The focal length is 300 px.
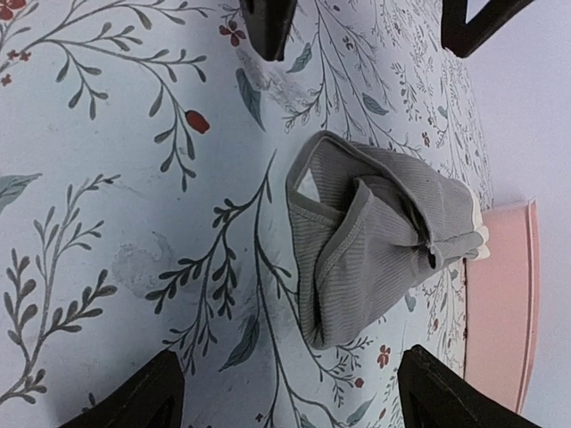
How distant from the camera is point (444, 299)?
259 mm

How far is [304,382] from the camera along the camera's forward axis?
0.135 meters

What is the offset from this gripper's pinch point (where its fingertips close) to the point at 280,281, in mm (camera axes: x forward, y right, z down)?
(39, -4, -22)

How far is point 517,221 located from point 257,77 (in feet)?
0.951

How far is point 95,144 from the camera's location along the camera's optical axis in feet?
0.284

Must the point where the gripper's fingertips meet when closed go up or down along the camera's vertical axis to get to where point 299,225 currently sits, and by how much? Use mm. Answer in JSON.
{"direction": "up", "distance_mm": 46}

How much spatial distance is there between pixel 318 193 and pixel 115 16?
0.123 m

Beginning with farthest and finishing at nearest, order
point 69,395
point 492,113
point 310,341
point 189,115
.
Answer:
1. point 492,113
2. point 310,341
3. point 189,115
4. point 69,395

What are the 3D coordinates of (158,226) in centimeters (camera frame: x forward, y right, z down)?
(10.0, -4.5, 0.5)

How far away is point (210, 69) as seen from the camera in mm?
119

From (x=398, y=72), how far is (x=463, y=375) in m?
0.363

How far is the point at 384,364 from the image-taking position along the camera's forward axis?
18.1 cm

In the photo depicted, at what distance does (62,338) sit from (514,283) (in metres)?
0.364

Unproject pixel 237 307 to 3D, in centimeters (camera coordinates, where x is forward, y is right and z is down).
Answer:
(11.7, -2.0, 3.8)

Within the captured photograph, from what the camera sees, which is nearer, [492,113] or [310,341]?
[310,341]

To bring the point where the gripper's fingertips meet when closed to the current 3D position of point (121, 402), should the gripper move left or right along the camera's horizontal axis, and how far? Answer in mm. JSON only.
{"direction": "left", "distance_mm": 43}

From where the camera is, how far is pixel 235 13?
13.1 centimetres

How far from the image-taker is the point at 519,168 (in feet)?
1.429

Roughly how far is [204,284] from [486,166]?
533mm

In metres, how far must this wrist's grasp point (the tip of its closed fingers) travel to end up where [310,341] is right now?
0.044

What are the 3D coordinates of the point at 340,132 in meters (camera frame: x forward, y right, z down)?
(0.173, 0.031, -0.047)

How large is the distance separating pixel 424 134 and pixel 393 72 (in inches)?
2.57

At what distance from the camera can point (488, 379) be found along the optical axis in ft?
0.893

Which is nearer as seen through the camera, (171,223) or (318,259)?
(171,223)

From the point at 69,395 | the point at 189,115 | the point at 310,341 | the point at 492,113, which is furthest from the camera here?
the point at 492,113

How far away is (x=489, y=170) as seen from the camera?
47.2 cm

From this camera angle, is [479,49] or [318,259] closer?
[318,259]
